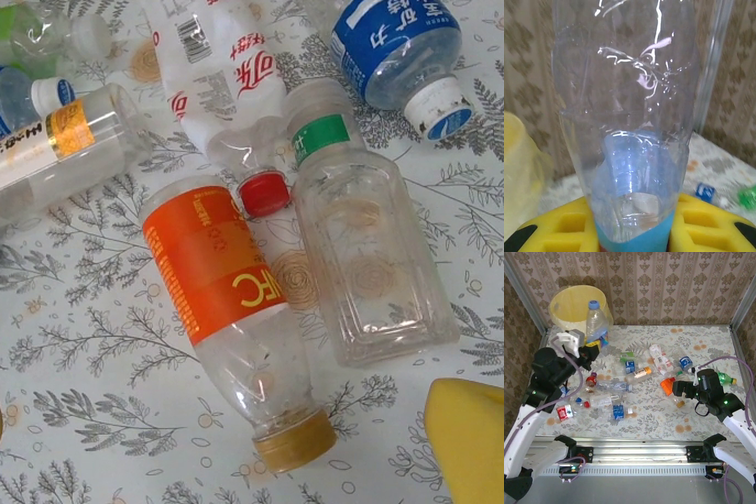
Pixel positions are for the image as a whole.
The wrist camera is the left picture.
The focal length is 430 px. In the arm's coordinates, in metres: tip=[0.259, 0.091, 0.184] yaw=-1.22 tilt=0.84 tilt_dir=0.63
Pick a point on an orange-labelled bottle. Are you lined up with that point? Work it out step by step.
Orange-labelled bottle: pixel (222, 295)
Spot straight below the gripper: (289, 400)
Offset right in the image ≈ -0.026 m
Offset up in the image ≈ 0.050 m
Image right, in the arm's axes = (cos(yaw), sin(yaw)) = (cos(-1.22), sin(-1.22)) = (0.344, -0.939)
Image up, in the arm's axes = (-sin(yaw), cos(yaw)) = (0.939, 0.344)
Move = offset right · image right + offset up · image up = -0.026 · (0.344, -0.939) + 0.050 · (0.939, 0.344) = (0.038, 0.042) m
Goal = tip + move = (0.259, 0.091) + (0.038, 0.042) = (0.297, 0.133) m
Length of the move = √(0.038² + 0.042²) = 0.057 m
Lined up (within 0.02 m)? 0.057 ≥ 0.02, so no
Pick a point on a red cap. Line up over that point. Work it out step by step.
Red cap: pixel (268, 193)
Spot straight below the gripper: (289, 400)
Offset right in the image ≈ -0.005 m
Offset up in the image ≈ 0.120 m
Image right, in the arm's axes = (cos(yaw), sin(yaw)) = (cos(-1.22), sin(-1.22)) = (0.344, -0.939)
Image up, in the arm's axes = (-sin(yaw), cos(yaw)) = (0.939, 0.344)
Move = offset right · image right + offset up · image up = -0.005 · (0.344, -0.939) + 0.120 · (0.939, 0.344) = (0.111, 0.046) m
Goal = tip + move = (0.259, 0.091) + (0.111, 0.046) = (0.370, 0.137) m
Length of the move = √(0.111² + 0.046²) = 0.120 m
Lined up before moving (within 0.02 m)? 0.120 ≥ 0.02, so no
